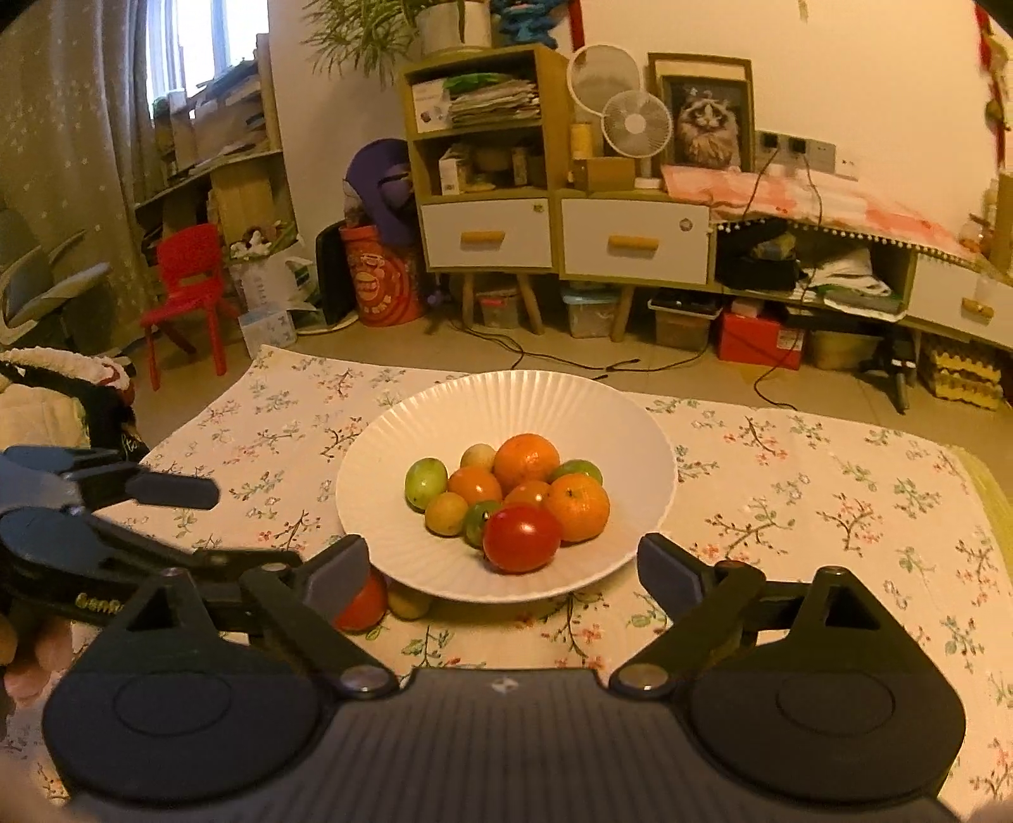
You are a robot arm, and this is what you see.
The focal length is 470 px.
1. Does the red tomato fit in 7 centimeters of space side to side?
yes
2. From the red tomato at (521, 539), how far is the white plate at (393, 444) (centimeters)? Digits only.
14.1
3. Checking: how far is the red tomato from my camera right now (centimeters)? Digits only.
22.0
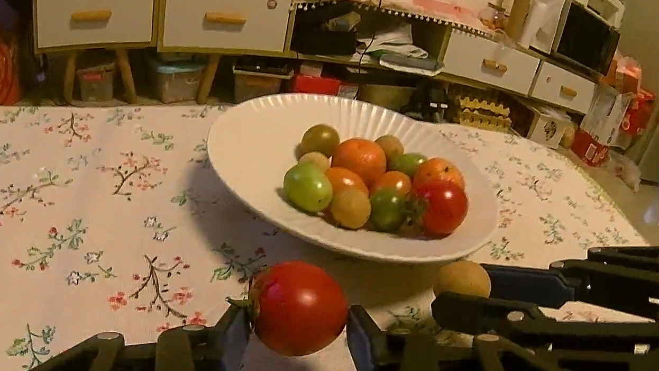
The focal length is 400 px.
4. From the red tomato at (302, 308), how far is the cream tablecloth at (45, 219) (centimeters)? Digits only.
19.0
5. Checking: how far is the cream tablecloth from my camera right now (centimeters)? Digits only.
22.1
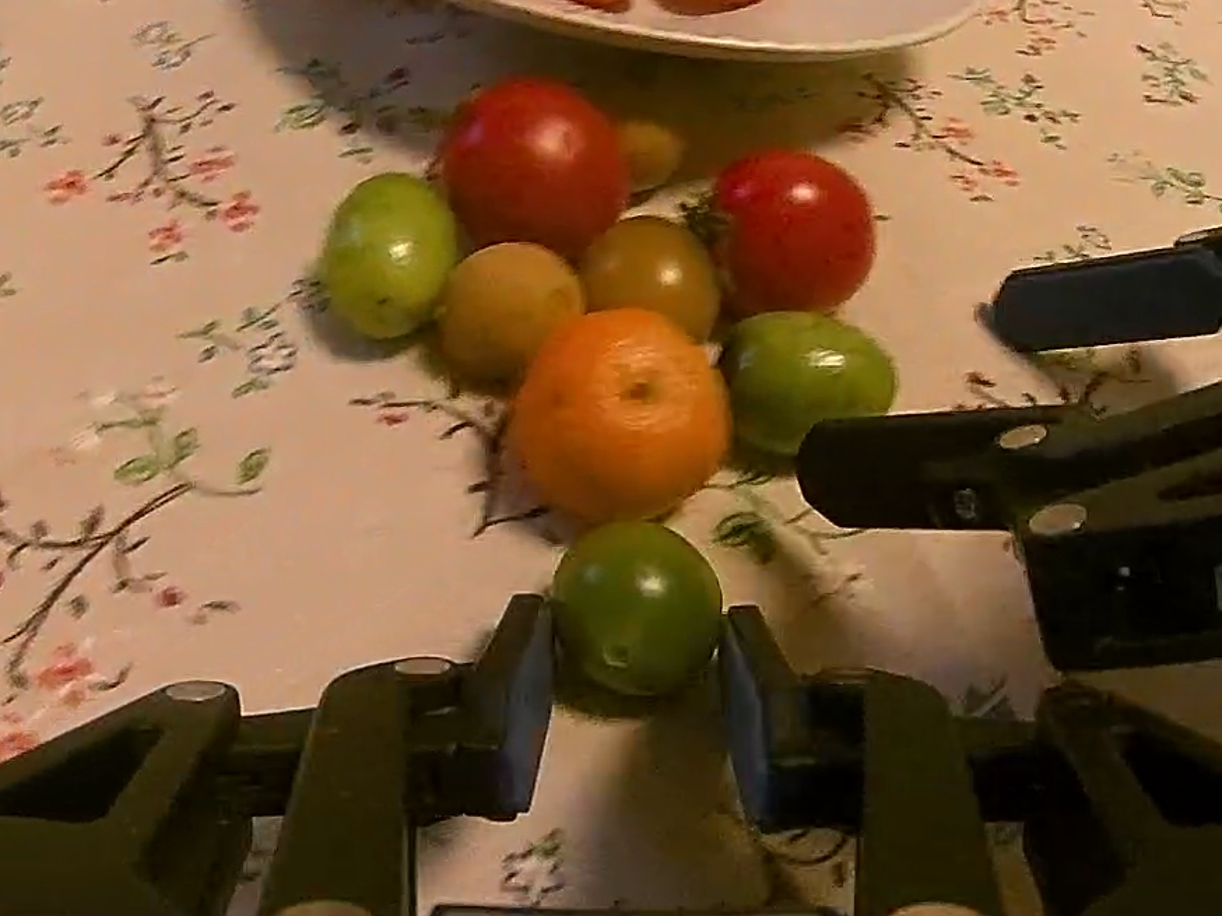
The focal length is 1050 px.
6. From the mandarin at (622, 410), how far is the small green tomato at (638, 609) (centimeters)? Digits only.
3.4
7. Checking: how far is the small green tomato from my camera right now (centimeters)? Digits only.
14.8
